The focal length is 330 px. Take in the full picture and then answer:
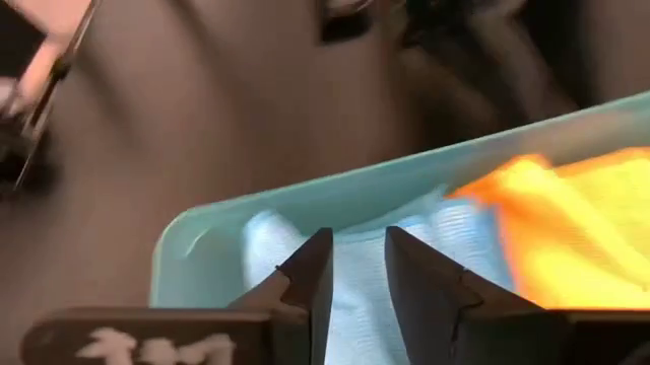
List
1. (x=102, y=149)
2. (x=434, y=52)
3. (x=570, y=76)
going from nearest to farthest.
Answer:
(x=570, y=76), (x=434, y=52), (x=102, y=149)

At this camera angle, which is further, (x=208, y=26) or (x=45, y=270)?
(x=208, y=26)

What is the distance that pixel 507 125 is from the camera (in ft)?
0.687

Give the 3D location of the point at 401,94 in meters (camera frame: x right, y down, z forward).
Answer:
(0.055, -0.066, 0.243)

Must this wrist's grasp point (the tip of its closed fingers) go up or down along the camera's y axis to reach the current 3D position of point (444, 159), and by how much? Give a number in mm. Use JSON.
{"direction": "up", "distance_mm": 30}

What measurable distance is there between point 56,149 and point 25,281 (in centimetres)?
13.4

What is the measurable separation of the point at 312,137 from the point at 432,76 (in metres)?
0.099

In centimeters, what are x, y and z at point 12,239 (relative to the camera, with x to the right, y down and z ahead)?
(-27.8, 4.9, 29.0)

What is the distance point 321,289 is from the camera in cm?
6.9

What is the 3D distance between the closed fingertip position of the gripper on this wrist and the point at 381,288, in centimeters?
6.8

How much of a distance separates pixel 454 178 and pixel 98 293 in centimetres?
25.7

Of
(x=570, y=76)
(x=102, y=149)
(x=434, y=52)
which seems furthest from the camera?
(x=102, y=149)

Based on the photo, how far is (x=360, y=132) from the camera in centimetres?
23.8

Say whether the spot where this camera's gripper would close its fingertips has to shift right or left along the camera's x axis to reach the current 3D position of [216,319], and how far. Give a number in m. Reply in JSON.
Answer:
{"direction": "left", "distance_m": 0.022}

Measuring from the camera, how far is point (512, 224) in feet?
0.488

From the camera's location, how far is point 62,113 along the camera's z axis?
1.160 feet

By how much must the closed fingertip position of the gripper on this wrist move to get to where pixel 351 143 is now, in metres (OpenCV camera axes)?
(0.007, -0.048, 0.127)

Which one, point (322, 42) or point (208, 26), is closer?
point (322, 42)

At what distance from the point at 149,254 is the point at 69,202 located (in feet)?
0.379

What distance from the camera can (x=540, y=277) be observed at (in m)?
0.139

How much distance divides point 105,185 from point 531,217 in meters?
0.319

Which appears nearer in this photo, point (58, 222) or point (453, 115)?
point (453, 115)

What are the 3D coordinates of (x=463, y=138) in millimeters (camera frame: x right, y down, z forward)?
(89, -30, 214)

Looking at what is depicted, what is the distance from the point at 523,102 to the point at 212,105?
0.243 metres

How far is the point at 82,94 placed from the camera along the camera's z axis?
1.173 feet

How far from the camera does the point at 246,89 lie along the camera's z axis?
28.9 centimetres

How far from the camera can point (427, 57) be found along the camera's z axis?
0.251 m
